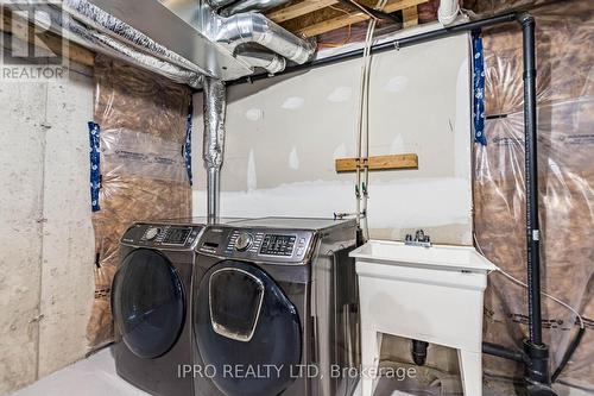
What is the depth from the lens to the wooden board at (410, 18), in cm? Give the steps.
Opposite edges: (410, 7), (410, 27)
Actual size parallel to the image plane: about 13.0 cm
Apparent size = 27 - 7 = 20 px
Focal length: about 290 px
Depth = focal length * actual size / apparent size = 290 * 13.0 / 20 = 188.5 cm
